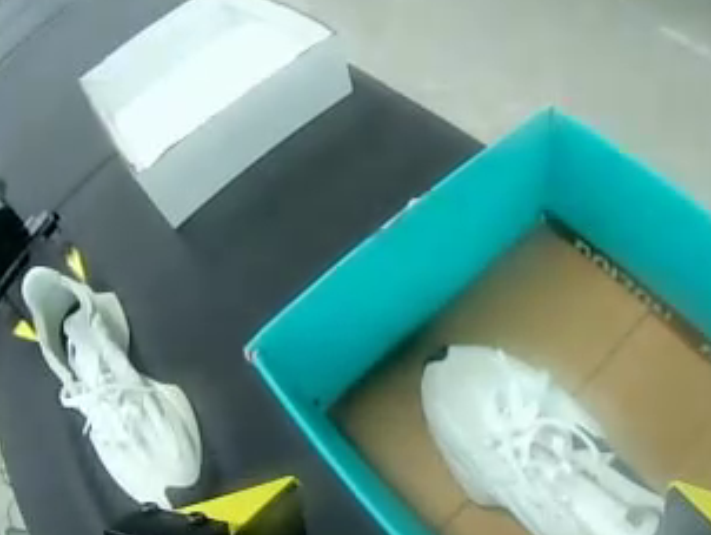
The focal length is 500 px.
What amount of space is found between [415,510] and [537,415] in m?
0.137

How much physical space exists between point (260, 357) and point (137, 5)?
4.000ft

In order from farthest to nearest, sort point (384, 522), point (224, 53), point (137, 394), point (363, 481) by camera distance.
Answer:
1. point (224, 53)
2. point (137, 394)
3. point (363, 481)
4. point (384, 522)

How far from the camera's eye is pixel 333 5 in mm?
2331

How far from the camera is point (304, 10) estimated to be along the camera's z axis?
237.6 cm

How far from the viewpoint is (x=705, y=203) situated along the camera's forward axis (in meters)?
1.273

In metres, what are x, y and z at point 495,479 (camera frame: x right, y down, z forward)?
(0.087, 0.139, 0.295)

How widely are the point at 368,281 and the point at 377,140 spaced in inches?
11.35

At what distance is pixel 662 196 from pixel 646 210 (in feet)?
0.083

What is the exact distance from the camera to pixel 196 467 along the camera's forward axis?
40.8cm

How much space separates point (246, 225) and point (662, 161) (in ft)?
4.678

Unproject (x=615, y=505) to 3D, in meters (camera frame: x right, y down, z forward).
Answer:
(0.151, 0.145, 0.246)

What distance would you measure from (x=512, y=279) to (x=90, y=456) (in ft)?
1.594

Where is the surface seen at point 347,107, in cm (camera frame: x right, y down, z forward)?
(-1.8, -20.8, 63.0)

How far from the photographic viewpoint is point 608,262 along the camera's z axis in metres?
0.412

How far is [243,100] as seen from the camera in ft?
1.802

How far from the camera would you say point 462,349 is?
36.7cm

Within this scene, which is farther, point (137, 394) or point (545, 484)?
point (137, 394)

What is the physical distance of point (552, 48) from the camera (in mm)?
1796

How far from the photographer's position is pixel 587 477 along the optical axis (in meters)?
0.264

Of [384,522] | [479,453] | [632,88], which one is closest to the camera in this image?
[384,522]

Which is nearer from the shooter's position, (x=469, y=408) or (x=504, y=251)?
(x=469, y=408)

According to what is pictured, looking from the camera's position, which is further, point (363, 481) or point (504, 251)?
point (504, 251)
